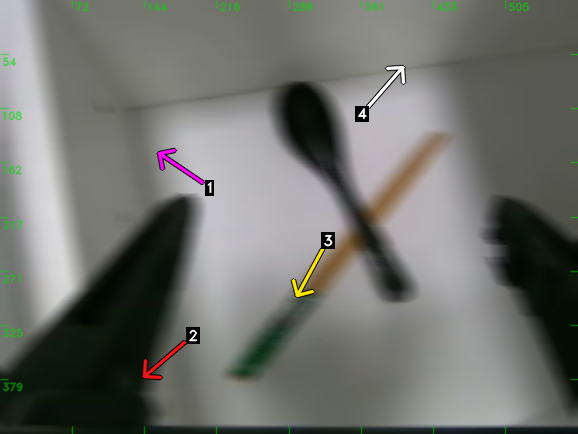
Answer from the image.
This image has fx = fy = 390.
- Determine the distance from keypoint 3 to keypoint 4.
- approx. 19.0 cm
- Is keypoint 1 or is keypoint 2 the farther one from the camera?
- keypoint 1
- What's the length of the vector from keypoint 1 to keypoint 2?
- approx. 21.6 cm
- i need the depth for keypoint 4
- approx. 29.4 cm
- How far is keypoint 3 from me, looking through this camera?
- approx. 27.0 cm
